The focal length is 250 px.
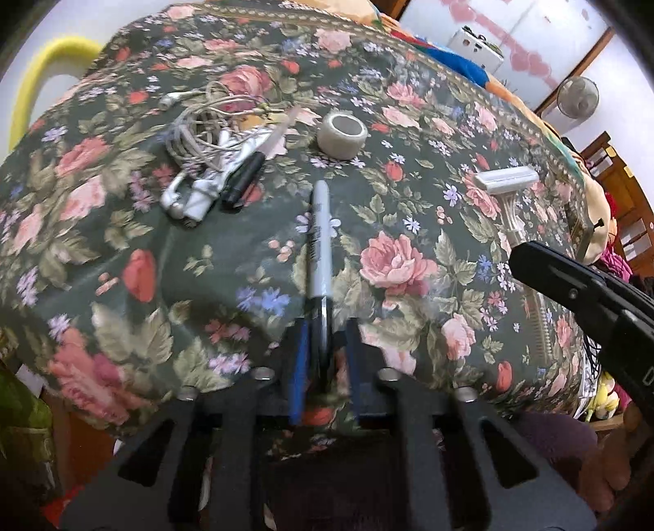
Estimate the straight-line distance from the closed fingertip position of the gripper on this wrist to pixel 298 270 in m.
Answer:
0.036

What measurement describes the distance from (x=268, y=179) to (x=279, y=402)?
138mm

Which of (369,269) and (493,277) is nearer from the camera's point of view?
(369,269)

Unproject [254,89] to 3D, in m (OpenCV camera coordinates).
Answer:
(-0.065, -0.155, 0.177)

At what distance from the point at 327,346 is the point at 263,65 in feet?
0.868

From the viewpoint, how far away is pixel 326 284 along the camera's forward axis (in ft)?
0.435

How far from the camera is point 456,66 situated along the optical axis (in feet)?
1.070

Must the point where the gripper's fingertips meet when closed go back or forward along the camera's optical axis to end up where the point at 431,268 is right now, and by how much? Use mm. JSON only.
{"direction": "forward", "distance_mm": 37}

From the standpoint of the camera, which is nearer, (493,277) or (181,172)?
(181,172)

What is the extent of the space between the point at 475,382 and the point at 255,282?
0.165 meters

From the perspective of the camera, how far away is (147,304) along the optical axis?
0.106 meters

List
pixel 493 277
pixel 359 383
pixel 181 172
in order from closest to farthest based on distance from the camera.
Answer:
pixel 359 383
pixel 181 172
pixel 493 277

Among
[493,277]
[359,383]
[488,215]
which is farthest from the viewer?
[488,215]

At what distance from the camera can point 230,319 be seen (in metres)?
0.121

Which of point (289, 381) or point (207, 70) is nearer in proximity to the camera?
point (289, 381)

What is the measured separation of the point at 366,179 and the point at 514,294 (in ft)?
0.575

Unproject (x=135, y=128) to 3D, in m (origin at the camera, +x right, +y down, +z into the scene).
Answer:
(-0.138, -0.097, 0.121)

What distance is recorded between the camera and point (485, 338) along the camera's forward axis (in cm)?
15.9

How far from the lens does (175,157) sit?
129 mm

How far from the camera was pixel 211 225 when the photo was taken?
0.448 ft

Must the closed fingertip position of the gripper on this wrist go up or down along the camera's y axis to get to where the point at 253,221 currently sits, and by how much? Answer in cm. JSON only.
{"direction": "up", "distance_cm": 5.9}

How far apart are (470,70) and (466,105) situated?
151 millimetres

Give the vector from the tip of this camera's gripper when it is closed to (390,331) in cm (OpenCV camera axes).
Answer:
(3.6, 0.4, 0.7)

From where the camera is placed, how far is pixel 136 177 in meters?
0.107

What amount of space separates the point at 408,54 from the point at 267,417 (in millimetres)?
443

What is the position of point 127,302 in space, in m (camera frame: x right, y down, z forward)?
(-0.099, 0.019, 0.094)

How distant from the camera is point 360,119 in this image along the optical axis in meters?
0.221
